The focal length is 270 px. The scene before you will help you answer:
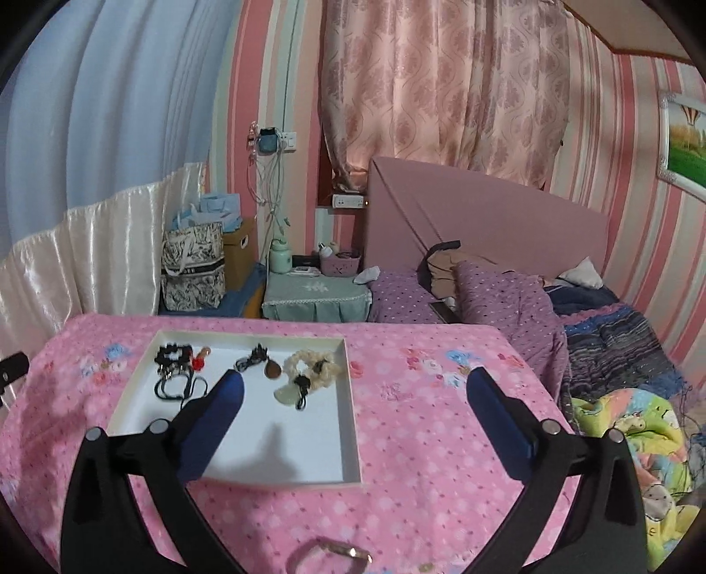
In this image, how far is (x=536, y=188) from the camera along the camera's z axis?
1.253 meters

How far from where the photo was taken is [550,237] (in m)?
1.356

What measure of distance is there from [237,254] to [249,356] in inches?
30.50

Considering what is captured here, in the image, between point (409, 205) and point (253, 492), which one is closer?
point (253, 492)

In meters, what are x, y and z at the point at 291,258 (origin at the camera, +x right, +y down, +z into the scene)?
(-0.307, -0.153, 1.307)

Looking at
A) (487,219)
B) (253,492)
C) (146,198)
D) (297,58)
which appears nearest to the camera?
(253,492)

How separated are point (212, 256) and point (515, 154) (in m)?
1.561

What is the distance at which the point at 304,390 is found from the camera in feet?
1.136

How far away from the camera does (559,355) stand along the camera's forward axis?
637 mm

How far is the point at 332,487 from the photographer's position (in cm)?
22.3

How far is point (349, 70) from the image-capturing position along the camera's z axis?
0.893 meters

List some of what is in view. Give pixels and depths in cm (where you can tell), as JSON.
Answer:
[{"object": "covered nightstand", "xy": [316, 296], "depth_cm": 113.8}, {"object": "colourful blanket", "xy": [636, 424]}, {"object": "thin bangle", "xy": [329, 554]}, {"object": "patterned tote bag", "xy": [194, 270], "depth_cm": 85.8}]

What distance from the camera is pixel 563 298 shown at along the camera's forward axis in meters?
1.167

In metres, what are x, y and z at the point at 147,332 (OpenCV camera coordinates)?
(-0.398, 0.081, 0.407)

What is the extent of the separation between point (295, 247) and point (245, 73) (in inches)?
35.97

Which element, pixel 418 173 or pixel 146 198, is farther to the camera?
pixel 418 173

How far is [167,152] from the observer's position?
2.022 ft

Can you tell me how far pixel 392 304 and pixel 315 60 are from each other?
1136 millimetres
